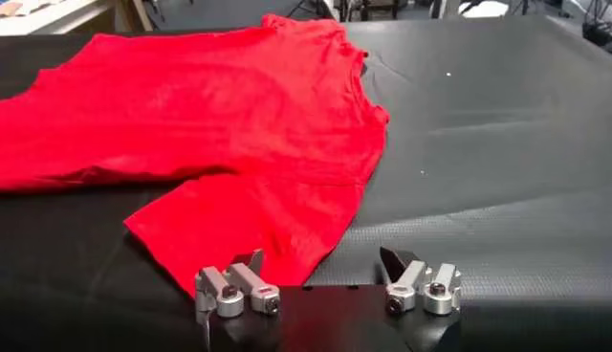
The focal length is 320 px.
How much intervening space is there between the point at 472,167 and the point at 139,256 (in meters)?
0.306

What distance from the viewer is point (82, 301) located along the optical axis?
0.223m

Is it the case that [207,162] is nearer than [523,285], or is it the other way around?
[523,285]

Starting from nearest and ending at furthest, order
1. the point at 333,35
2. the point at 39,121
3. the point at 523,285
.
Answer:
1. the point at 523,285
2. the point at 39,121
3. the point at 333,35

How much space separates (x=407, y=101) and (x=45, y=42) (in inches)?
27.61

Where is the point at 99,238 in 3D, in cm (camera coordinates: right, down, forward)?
(-17.5, 4.8, 26.3)

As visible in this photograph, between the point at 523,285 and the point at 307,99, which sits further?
the point at 307,99

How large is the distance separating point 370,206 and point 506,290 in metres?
0.114

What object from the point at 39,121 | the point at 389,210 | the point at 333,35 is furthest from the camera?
the point at 333,35

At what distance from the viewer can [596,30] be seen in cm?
146.6

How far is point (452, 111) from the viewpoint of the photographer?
373 millimetres

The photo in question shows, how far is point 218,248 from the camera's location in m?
0.238

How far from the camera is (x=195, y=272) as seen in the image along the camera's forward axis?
0.225 m

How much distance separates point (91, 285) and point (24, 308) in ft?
0.143

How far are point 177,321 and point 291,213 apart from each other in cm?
11.1

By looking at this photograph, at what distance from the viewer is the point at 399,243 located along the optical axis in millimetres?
245

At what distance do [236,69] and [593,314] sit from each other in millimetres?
443

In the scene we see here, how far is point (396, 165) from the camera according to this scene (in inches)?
12.19

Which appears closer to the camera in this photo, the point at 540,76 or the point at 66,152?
the point at 66,152

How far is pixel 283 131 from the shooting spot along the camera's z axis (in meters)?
0.341

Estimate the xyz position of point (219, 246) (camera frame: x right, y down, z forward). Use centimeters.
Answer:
(-6.7, 4.9, 23.9)

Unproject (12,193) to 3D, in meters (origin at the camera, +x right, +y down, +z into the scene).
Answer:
(-0.287, 0.012, 0.303)

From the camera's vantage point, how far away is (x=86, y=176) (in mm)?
298
